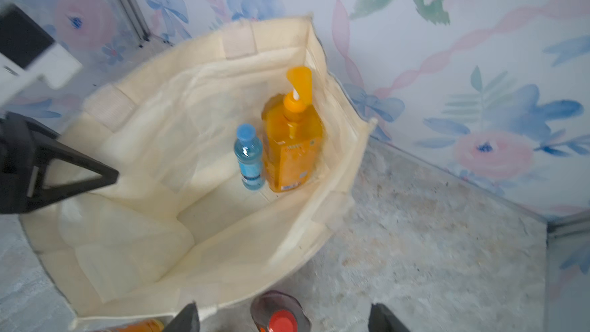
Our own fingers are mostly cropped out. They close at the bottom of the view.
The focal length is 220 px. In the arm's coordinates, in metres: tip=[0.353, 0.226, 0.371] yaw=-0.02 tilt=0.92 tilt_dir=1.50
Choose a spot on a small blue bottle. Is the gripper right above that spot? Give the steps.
Small blue bottle: pixel (248, 148)
Spot straight below the gripper: (279, 310)
Offset right in the image ≈ -0.058 m
Offset up in the image ≈ 0.225 m
Image right, in the arm's axes = (cos(yaw), sin(yaw)) = (cos(-0.02), sin(-0.02)) = (1.000, -0.020)
Image up, in the arm's axes = (-sin(yaw), cos(yaw)) = (0.020, 1.000)
Move = offset right * image right + offset up * image up = -0.058 * (1.000, -0.020) + 0.225 * (0.020, 1.000) = (-0.054, 0.226) m
Goal = tip + move = (0.353, 0.226) + (-0.054, 0.226) = (0.299, 0.452) m
Distance to move = sqrt((-0.054)^2 + 0.226^2) = 0.232 m
Lined up (within 0.02 m)? 0.232 >= 0.02, so no
